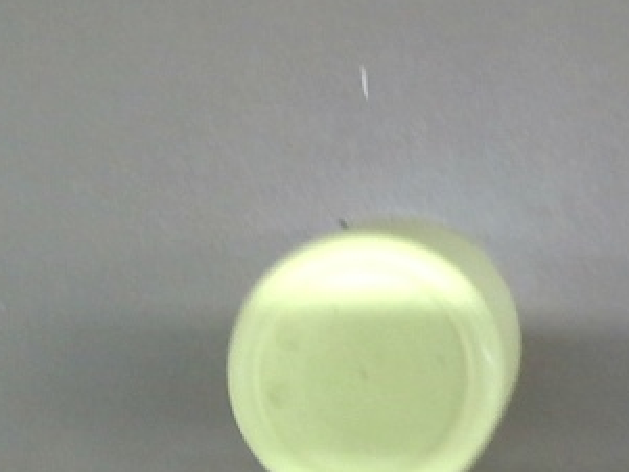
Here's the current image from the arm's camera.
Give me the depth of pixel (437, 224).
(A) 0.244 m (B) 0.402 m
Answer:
A
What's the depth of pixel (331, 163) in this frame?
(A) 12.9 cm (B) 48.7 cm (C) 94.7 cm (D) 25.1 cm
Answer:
D
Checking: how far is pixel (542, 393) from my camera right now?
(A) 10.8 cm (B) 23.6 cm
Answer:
B
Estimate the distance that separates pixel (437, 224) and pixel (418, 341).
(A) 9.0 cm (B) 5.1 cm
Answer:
A
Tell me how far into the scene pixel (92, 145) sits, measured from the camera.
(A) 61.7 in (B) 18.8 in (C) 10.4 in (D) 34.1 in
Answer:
C
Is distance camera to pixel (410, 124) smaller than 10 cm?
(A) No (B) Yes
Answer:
A
